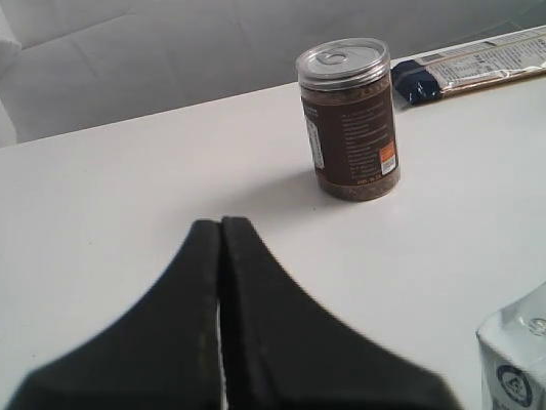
For my lab report, what is the width of the brown can seen at (348, 118)?
A. 66 mm B. 132 mm
=> A
How long is the brown can seen at (348, 118) at its longest point?
A. 455 mm B. 244 mm C. 131 mm
=> C
What's the z-distance of the brown can seen at (348, 118) from the camera?
A. 121 mm B. 668 mm C. 214 mm D. 378 mm
=> D
